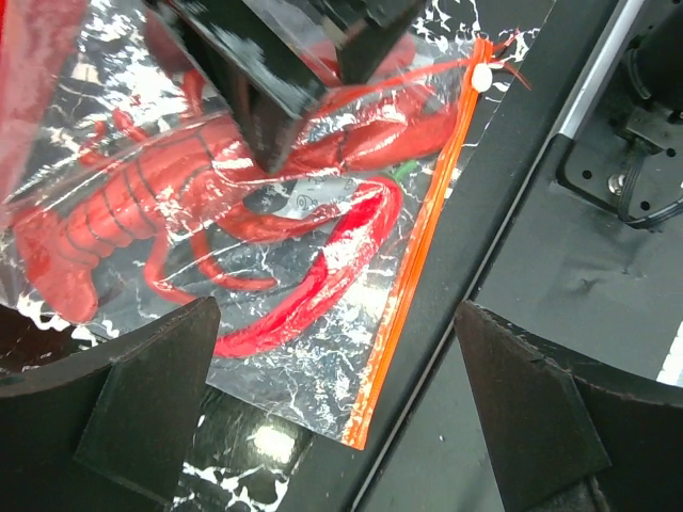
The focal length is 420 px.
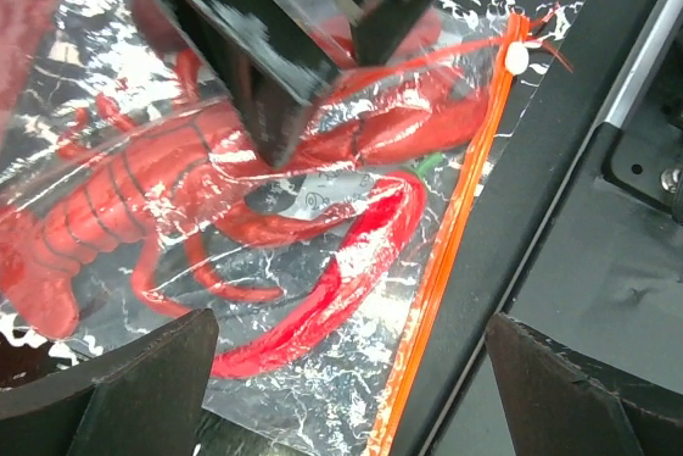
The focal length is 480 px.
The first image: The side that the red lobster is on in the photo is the left.
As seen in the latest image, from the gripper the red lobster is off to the left.
